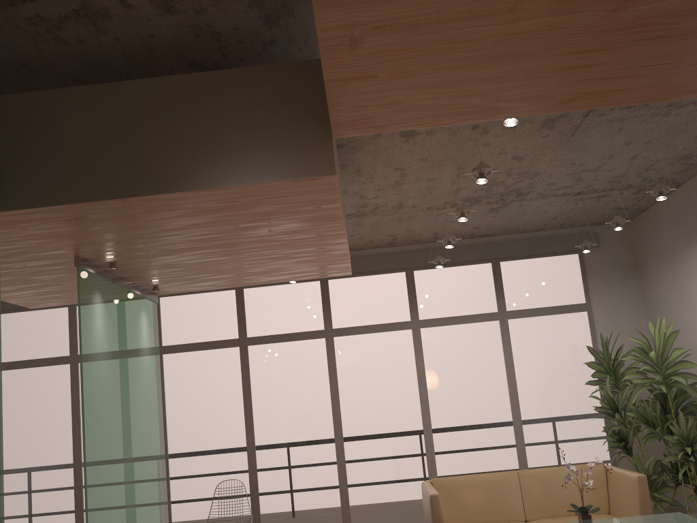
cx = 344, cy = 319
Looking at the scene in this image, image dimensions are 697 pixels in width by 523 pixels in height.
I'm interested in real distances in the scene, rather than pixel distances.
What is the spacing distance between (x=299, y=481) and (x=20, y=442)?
3.31 meters

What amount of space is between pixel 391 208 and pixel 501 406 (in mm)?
2714

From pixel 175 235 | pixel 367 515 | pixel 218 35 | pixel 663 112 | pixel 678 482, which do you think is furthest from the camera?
pixel 367 515

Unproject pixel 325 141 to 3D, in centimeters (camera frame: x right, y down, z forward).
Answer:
(-8, -81, 274)

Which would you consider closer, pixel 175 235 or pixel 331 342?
pixel 175 235

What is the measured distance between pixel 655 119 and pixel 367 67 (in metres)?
3.07

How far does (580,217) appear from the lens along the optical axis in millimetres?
6689

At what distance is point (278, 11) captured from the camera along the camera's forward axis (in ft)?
9.03

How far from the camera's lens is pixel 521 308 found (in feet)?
23.0

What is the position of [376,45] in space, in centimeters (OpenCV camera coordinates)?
(11, -94, 206)

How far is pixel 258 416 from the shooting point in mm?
6970

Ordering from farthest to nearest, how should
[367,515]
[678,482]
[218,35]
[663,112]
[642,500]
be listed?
[367,515], [678,482], [642,500], [663,112], [218,35]

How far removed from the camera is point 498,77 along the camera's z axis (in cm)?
235

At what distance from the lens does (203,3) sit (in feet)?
8.71

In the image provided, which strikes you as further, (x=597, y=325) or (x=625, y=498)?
(x=597, y=325)

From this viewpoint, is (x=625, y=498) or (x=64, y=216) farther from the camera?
(x=625, y=498)

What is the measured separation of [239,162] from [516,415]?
5087 mm

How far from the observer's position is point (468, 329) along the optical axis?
7.00 meters

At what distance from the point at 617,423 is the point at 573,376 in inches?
32.4

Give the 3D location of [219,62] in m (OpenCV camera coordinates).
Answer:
(-0.64, -1.33, 3.10)

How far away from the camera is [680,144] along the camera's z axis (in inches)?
190

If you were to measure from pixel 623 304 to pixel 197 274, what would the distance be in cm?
503

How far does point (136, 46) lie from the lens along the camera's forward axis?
2909 mm
